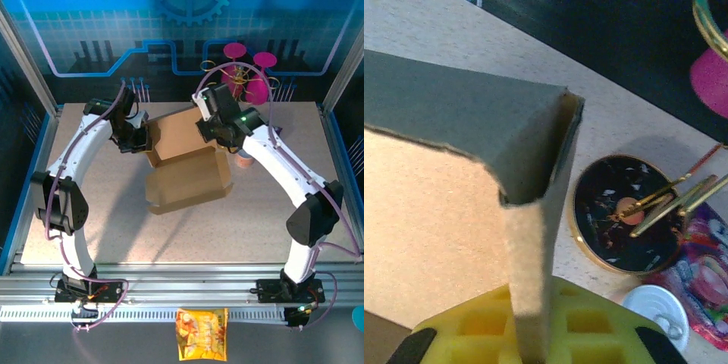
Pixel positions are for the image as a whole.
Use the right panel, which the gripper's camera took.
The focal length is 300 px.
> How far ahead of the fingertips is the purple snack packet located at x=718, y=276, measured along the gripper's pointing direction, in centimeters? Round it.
The purple snack packet located at x=718, y=276: 20 cm.
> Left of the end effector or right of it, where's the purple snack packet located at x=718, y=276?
Hmm, right.
